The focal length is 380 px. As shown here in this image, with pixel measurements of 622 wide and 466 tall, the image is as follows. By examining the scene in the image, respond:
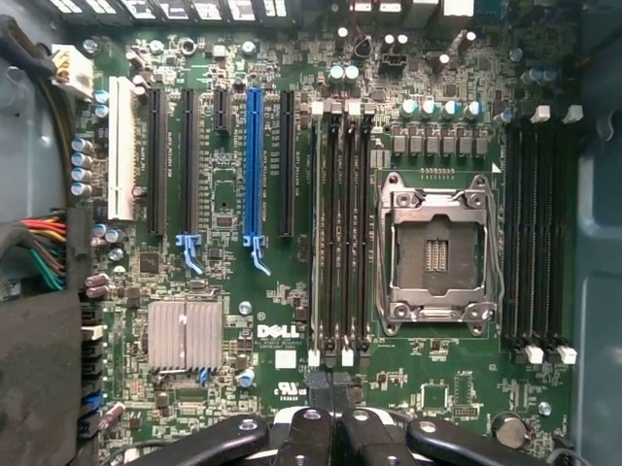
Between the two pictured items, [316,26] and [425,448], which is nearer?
[425,448]

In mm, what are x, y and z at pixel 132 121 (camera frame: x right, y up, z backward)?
(-112, 73, -240)

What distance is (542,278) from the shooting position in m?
0.243

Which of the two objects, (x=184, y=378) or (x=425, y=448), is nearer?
(x=425, y=448)

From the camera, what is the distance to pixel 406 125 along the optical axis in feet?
0.800

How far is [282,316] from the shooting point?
0.245 metres

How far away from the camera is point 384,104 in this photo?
24.4 centimetres

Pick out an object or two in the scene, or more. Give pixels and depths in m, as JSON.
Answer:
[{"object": "socket", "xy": [435, 249], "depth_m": 0.243}]

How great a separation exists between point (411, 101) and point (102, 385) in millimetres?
268

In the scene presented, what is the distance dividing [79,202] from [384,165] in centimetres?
19.6

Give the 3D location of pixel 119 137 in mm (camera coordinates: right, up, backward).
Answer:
(-115, 60, -229)

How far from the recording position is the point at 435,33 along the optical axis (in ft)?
0.779

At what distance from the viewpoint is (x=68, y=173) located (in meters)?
0.239

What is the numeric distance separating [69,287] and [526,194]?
285 mm

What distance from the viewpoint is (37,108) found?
0.221 meters

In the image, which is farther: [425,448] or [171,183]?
[171,183]

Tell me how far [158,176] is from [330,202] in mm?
108

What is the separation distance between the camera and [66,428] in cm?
20.9
